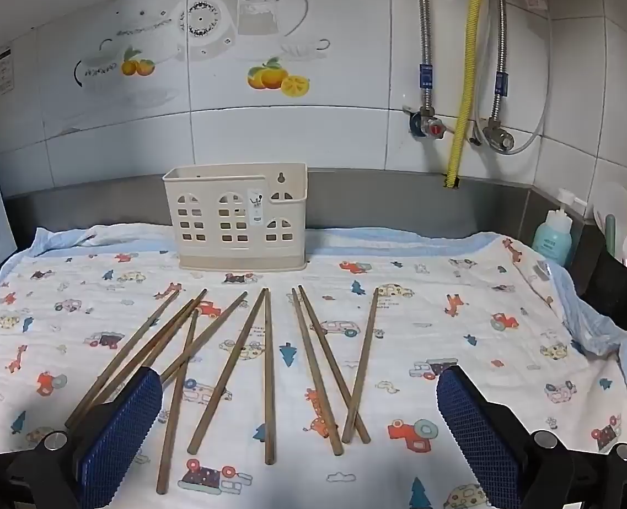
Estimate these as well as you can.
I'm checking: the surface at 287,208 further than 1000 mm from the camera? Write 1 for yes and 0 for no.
0
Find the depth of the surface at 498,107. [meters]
0.477 m
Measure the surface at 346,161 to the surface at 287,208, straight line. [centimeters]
18.3 cm
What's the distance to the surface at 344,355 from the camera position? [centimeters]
34.4 cm
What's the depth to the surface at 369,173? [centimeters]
55.8 cm
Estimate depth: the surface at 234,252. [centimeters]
47.1 cm
